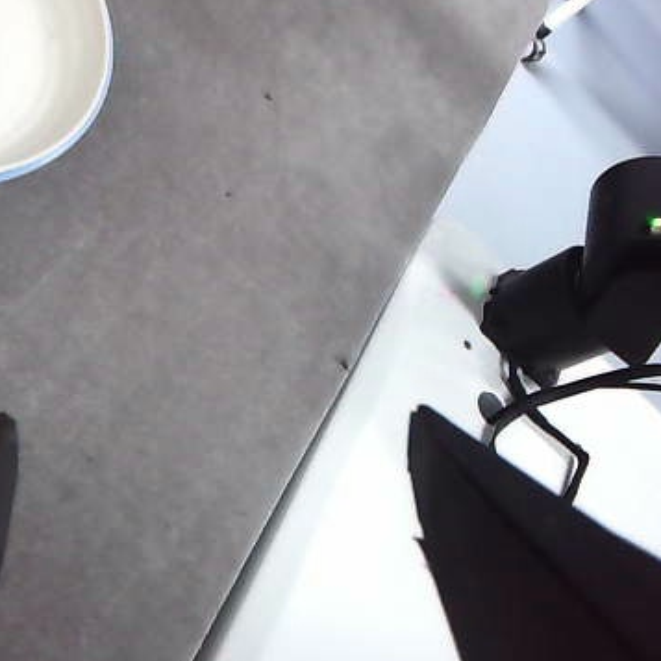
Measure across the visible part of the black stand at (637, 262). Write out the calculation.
Actual span ≈ 8.7 cm
Opposite edges: (610, 166), (660, 342)
Span in the image = √((660 - 610)² + (342 - 166)²) = 183 px
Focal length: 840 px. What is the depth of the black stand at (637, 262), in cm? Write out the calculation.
Depth = focal length · actual span / span in the image = 840 · 8.7 / 183 = 39.9 cm
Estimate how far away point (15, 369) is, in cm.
33.7
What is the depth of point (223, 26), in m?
0.493
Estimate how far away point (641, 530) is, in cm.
50.1
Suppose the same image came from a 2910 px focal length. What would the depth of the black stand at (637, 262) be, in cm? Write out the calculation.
Depth = focal length · actual span / span in the image = 2910 · 8.7 / 183 = 138.3 cm
